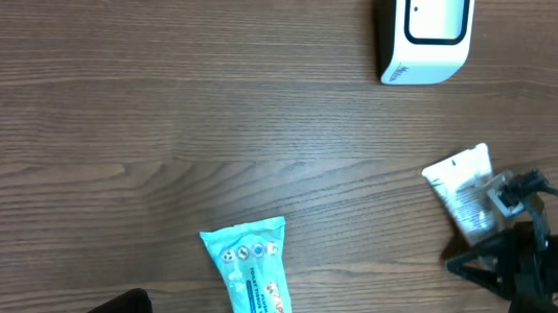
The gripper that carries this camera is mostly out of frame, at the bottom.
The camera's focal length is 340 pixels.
measured fingertip distance to the teal packet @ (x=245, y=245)	269 mm
